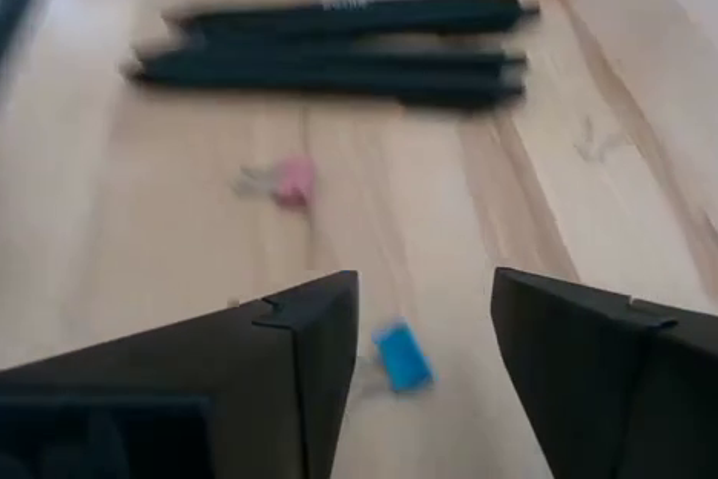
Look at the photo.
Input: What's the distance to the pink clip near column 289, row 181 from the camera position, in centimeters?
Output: It's roughly 15.7 centimeters from the lens.
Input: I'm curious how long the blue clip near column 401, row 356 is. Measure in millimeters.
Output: 17 millimeters or so.
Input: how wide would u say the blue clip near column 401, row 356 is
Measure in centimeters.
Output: It's about 1.1 centimeters across.
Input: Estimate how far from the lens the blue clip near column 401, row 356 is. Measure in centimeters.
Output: The camera is 12.6 centimeters from the blue clip near column 401, row 356.
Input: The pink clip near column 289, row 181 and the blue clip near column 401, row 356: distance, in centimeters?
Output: Roughly 6.5 centimeters in a straight line.
